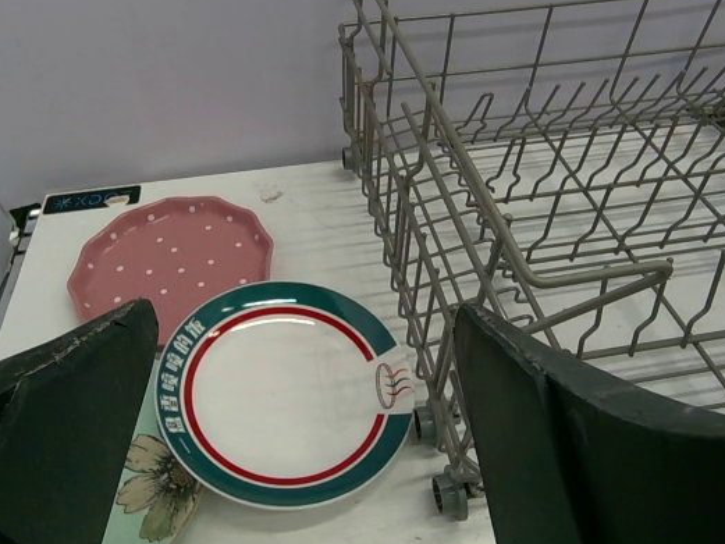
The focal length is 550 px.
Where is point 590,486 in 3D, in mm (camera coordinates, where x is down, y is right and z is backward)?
(29, 31, -77)

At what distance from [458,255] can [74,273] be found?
0.375 meters

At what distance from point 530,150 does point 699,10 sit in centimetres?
23.1

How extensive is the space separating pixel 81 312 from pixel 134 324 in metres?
0.402

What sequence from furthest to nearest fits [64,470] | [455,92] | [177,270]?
[455,92] → [177,270] → [64,470]

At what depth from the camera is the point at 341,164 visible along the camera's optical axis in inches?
25.79

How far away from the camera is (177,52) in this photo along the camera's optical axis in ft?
1.733

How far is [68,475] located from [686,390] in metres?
0.473

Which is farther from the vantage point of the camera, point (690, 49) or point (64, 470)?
point (690, 49)

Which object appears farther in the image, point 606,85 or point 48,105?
point 606,85

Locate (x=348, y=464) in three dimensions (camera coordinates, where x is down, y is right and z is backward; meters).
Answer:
(0.138, -0.011, -0.398)

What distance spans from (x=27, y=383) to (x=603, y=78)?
2.328 feet

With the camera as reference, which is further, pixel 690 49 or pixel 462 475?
pixel 690 49

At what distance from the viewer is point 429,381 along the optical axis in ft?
1.228

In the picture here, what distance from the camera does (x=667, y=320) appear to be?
497 mm

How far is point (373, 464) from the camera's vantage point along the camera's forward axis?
396 millimetres

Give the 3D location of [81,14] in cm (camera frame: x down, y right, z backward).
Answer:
(-24.1, -26.3, -48.1)

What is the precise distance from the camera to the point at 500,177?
62.5cm

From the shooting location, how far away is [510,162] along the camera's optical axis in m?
0.645

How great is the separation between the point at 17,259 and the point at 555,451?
63.4 centimetres

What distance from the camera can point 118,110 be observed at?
55.8cm

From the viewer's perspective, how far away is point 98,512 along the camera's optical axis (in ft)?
0.371

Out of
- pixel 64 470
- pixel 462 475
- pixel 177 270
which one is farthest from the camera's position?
pixel 177 270
